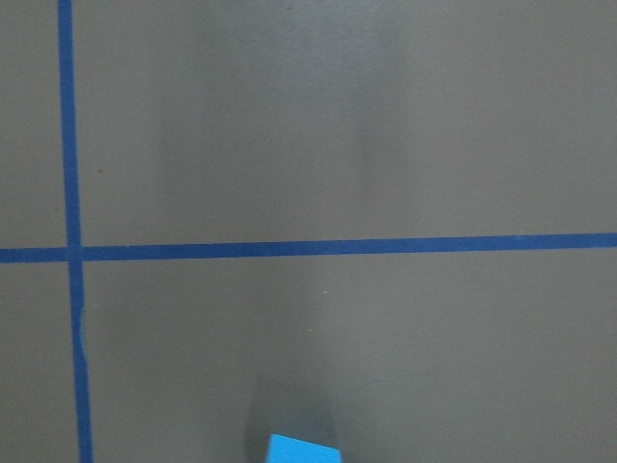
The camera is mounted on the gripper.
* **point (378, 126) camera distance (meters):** 0.309
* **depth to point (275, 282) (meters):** 0.311
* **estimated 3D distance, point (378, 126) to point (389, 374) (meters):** 0.174
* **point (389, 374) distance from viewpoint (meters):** 0.313
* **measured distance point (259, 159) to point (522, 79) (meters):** 0.190
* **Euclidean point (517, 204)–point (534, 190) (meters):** 0.016
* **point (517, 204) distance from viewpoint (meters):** 0.310
